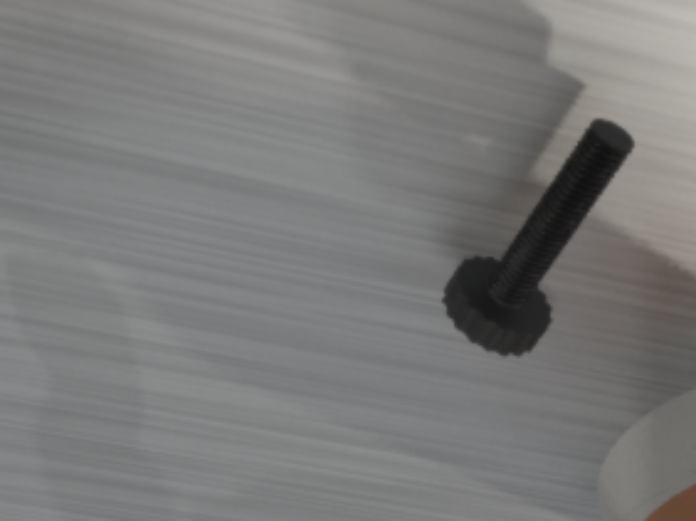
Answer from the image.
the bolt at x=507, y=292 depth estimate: 0.134 meters
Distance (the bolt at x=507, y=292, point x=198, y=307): 0.045 meters
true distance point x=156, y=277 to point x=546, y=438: 0.071 meters
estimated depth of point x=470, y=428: 0.168 meters
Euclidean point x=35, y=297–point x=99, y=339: 0.012 meters
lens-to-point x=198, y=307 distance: 0.148 meters
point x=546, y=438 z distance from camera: 0.170 meters
